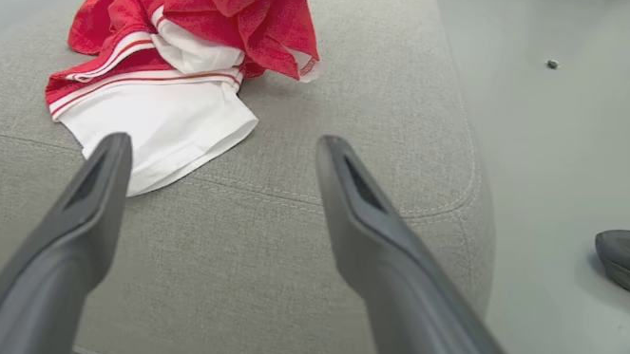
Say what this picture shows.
A gripper's two fingers are held open over a grey upholstered surface where a red and white piece of fabric is lying.
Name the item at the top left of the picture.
A crumpled red and white cloth
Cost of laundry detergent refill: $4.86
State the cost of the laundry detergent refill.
The laundry detergent refill costs $4.86.
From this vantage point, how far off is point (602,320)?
about 29.4 inches
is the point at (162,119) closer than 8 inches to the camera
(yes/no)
no
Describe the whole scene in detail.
A crumpled red and white garment or cloth lies on a grey fabric-covered surface with stitched seams. Two dark grey gripper fingers reach in from the bottom of the picture. To the right is a smooth, pale grey floor with a tiny dark object on it and part of a dark rounded item at the edge.
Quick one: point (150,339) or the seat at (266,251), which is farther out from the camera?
point (150,339)
